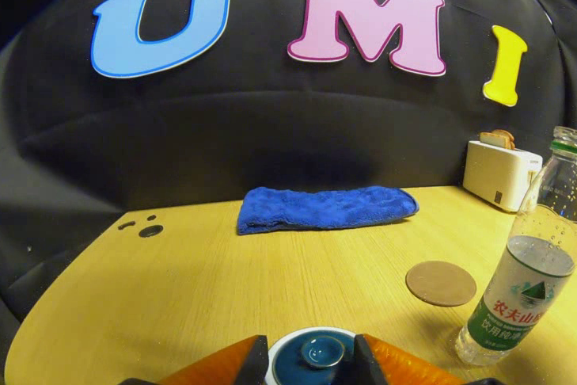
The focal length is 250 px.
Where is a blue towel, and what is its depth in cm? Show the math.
Position in the image: (325, 207)
Endpoints: (240, 211), (416, 202)
Size in pixels = √((416 − 240)² + (211 − 202)²) = 176 px
True size ≈ 32.2 cm
Depth = focal length × true size / size in pixels = 250 × 32.2 / 176 = 45.7 cm
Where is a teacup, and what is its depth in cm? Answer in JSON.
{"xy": [313, 369], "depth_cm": 13.3}
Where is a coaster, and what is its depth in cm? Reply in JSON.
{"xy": [441, 283], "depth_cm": 27.5}
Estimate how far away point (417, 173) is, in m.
0.569
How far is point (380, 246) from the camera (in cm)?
36.9
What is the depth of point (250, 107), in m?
0.418
